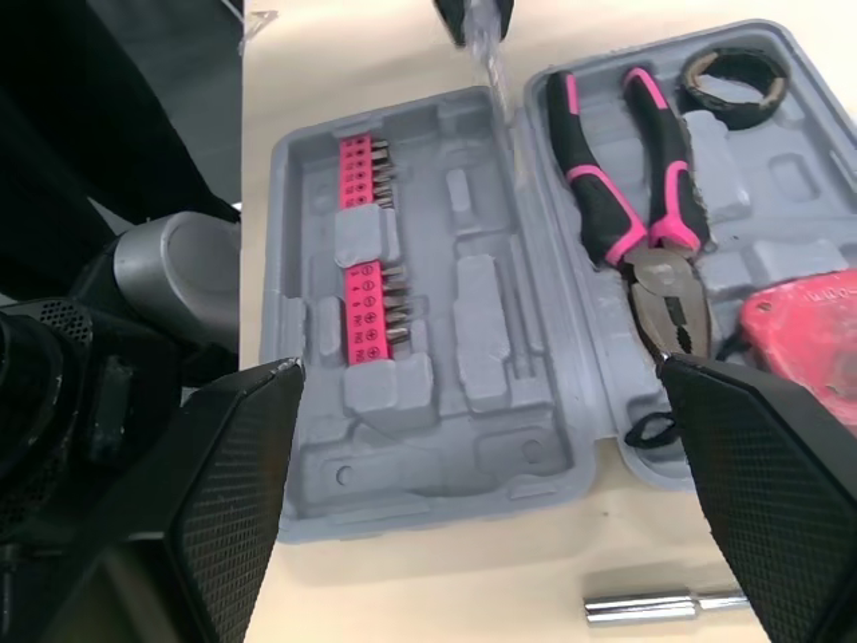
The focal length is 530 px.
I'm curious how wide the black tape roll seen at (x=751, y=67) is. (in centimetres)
4.2 centimetres
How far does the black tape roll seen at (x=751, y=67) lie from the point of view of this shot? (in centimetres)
23.4 centimetres
